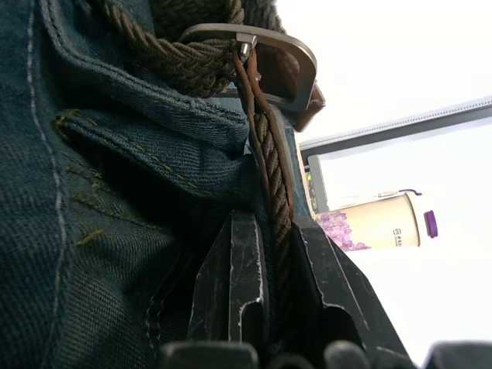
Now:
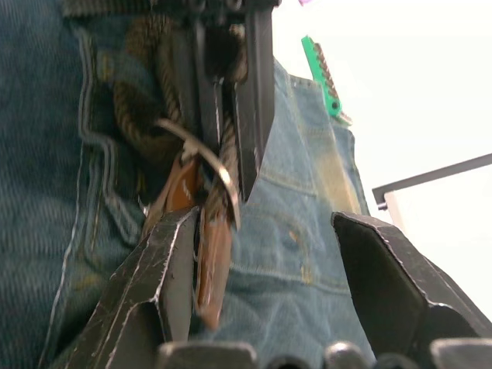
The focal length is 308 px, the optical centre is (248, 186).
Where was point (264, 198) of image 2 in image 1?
hidden
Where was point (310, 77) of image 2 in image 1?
hidden
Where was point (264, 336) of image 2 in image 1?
hidden
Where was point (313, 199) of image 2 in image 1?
hidden
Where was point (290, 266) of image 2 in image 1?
hidden
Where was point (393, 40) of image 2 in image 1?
[330, 8]
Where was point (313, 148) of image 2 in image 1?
hidden
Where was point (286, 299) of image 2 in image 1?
hidden
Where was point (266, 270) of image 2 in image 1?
hidden
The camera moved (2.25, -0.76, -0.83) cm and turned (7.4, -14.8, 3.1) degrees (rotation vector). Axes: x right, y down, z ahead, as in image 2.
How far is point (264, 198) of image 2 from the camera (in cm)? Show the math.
Same point in image 1: hidden, so can't triangulate
Depth by eye ≈ 20.2 cm
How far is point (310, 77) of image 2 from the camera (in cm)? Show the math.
Same point in image 1: hidden, so can't triangulate
Depth by eye ≈ 46.3 cm
